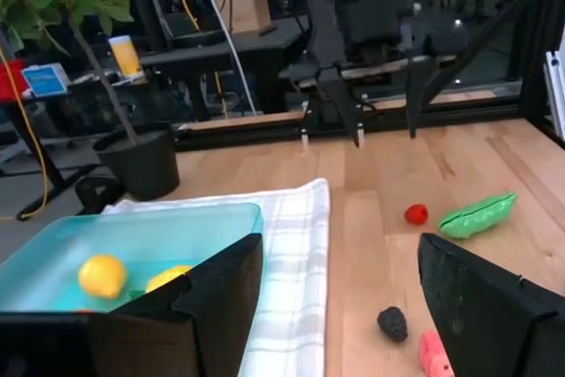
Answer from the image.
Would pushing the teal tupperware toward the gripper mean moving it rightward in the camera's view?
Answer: yes
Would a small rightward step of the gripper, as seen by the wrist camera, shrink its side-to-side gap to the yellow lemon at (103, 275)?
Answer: no
